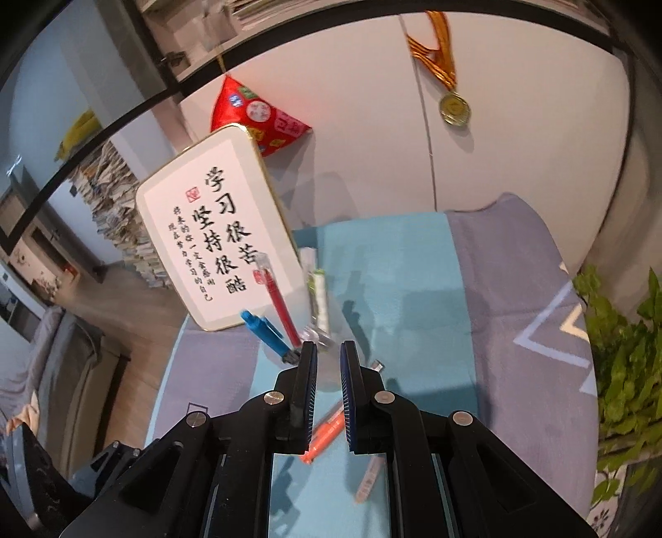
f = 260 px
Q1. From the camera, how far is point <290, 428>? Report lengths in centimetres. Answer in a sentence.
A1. The depth is 6.8 centimeters.

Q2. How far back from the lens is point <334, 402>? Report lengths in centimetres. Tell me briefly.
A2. About 24.5 centimeters from the camera.

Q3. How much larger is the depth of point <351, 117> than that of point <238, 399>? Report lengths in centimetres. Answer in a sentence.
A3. Point <351, 117> sits 14.8 centimeters further back.

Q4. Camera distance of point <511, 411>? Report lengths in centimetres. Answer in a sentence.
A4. It's roughly 17.4 centimeters from the lens.

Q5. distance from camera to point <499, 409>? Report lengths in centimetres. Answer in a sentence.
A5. It's roughly 18.1 centimeters from the lens.

